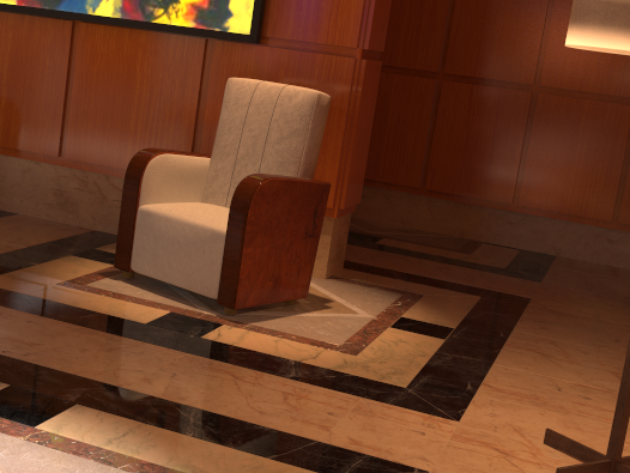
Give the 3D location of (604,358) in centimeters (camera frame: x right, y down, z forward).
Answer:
(123, 52, 473)

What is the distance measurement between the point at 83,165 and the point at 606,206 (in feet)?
11.2

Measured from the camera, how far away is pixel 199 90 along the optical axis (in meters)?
5.48

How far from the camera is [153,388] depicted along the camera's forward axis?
11.2 ft

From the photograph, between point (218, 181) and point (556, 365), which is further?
point (218, 181)

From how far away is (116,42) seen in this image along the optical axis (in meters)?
5.58

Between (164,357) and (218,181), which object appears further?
(218,181)

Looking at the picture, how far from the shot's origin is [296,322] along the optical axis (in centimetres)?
451

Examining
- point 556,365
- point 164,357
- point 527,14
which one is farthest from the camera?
point 527,14

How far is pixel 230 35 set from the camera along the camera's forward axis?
5.32 meters

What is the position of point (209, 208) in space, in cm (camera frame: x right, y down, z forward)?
(-47, -12, 467)

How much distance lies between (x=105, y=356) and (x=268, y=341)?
741 millimetres

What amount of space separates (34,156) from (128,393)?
9.38 feet

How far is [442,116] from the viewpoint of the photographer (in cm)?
733

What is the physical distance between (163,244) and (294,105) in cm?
85

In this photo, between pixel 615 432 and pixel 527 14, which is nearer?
pixel 615 432

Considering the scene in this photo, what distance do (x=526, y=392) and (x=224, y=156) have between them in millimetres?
1758

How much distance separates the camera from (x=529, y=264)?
6808 millimetres

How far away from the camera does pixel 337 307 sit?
4894 mm

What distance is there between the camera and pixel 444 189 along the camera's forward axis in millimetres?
7390

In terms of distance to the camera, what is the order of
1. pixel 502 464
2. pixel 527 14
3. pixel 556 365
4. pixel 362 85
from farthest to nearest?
pixel 527 14 → pixel 362 85 → pixel 556 365 → pixel 502 464

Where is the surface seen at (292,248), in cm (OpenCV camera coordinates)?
(-10, 5, 463)

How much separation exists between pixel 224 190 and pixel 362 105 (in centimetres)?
90
